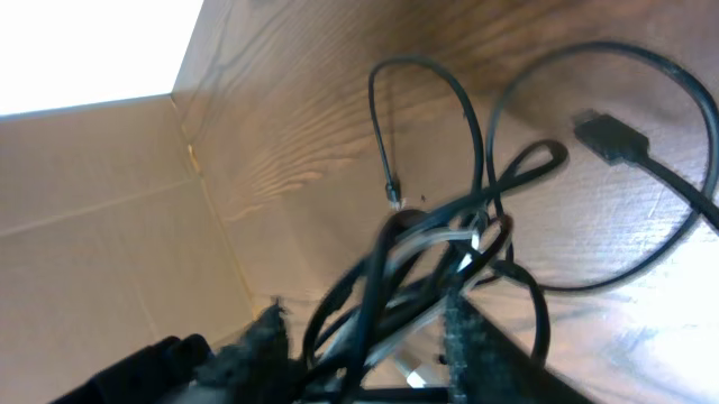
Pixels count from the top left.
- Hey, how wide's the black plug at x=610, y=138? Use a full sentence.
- The real width of the black plug at x=610, y=138 is roughly 24mm.
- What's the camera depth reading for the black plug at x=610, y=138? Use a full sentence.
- The depth at the black plug at x=610, y=138 is 227mm.
